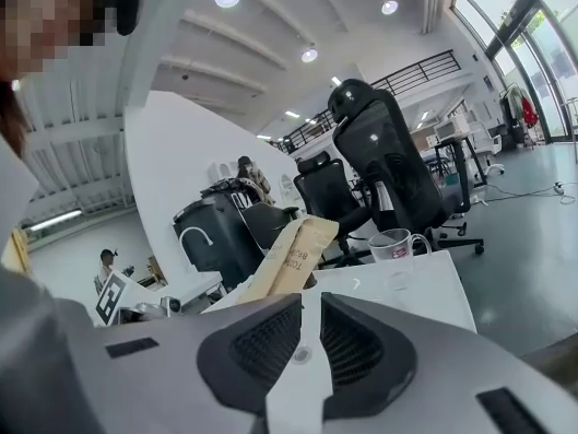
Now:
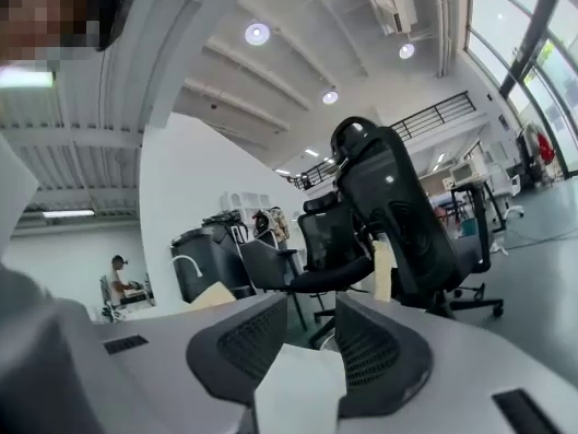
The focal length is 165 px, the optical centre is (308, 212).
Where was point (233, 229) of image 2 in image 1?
[233, 196]
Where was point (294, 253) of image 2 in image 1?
[297, 210]
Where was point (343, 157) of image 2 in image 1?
[342, 117]
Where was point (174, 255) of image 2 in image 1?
[179, 230]
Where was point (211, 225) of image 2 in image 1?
[212, 195]
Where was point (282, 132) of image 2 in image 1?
[259, 95]
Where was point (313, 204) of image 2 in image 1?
[307, 165]
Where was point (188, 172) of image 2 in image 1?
[173, 148]
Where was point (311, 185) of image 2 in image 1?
[295, 148]
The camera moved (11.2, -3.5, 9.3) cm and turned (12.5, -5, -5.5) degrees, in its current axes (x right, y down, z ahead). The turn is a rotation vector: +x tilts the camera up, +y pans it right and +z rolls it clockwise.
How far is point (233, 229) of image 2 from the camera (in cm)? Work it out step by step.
In image 1: (233, 196)
Lens distortion: small
With the camera's turn undone = (233, 196) rotated by (-12.5, 5, 5.5) degrees = (250, 226)
Shift in x = 250 - 233 = 17 px
Pixels from centre = 250 - 308 = -58 px
Depth = (focal length * move right - pixels from centre * move ahead) / shift = (165 * 11.2 - (-58) * 9.3) / 17 = (1848 - (-539.4)) / 17 = 2387.4 / 17 = 140.4 cm
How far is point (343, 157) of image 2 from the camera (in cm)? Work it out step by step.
In image 1: (342, 117)
Lens distortion: too large to triangulate
Depth by eye: about 69.6 cm
